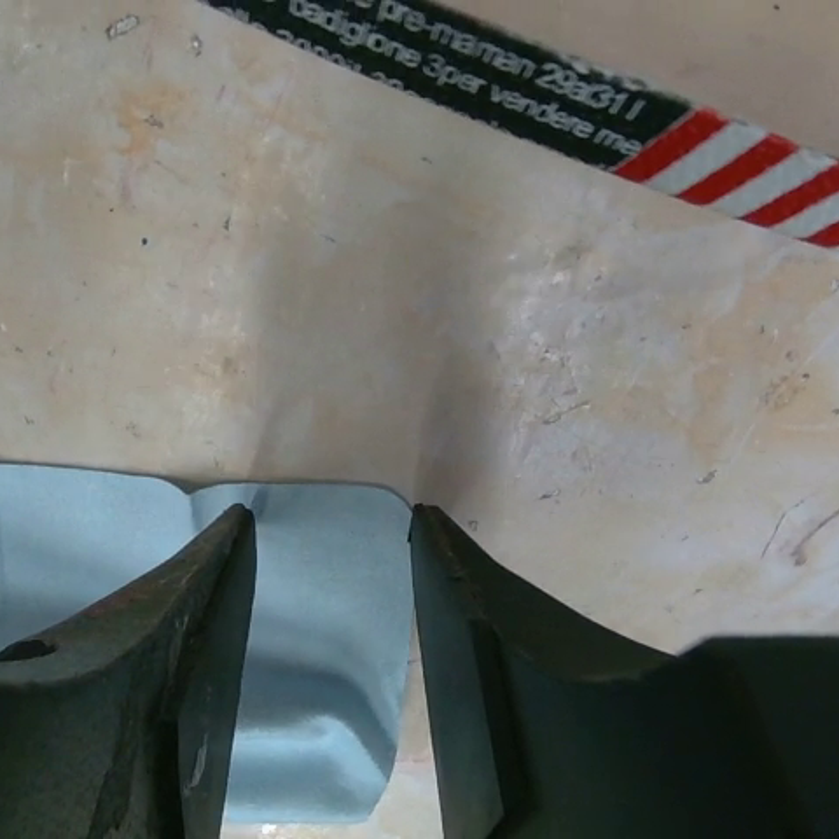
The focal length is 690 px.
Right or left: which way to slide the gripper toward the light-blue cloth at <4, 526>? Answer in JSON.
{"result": "left"}
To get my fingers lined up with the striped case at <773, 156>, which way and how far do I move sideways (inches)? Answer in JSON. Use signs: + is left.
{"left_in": -1.9}
